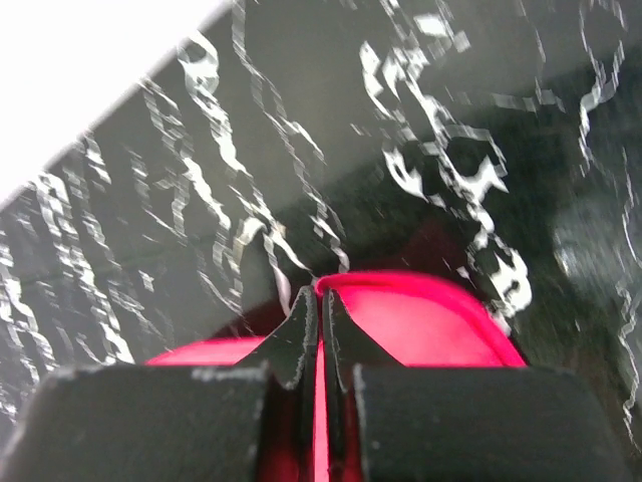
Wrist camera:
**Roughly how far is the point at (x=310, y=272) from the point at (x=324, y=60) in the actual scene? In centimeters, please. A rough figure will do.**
12 cm

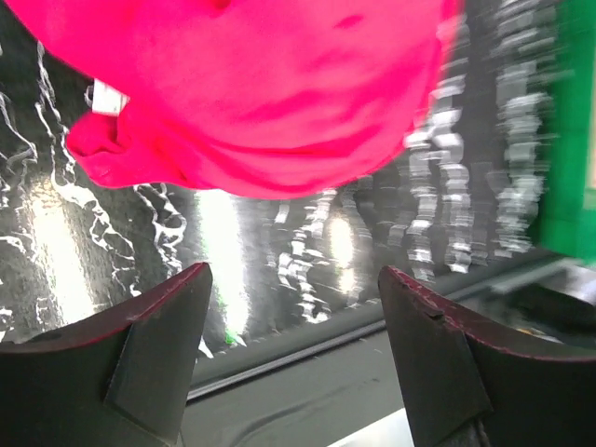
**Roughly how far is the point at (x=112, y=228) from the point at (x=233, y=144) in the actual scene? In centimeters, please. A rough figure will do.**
12 cm

